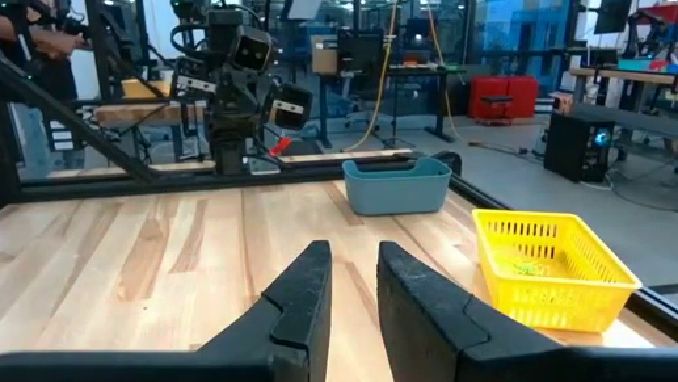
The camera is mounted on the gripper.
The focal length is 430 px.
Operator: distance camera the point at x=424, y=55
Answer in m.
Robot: 4.5m
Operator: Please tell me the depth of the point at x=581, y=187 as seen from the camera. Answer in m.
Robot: 3.3m
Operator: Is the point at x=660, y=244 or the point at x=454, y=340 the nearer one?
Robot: The point at x=454, y=340
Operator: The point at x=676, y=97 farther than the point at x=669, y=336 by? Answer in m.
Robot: 2.9m
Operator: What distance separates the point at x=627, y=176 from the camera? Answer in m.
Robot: 3.5m
